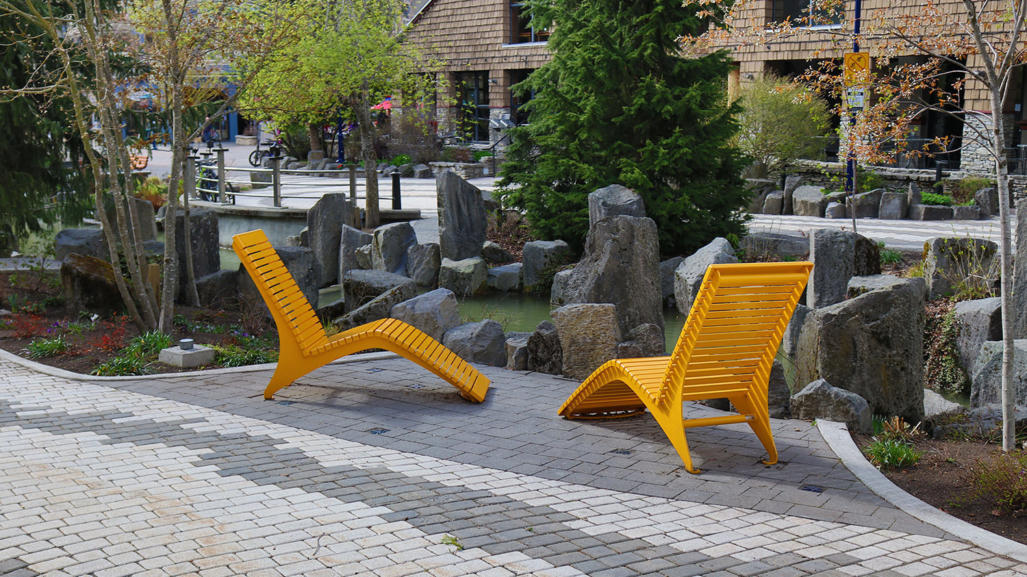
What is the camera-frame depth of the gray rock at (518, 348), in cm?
821.9
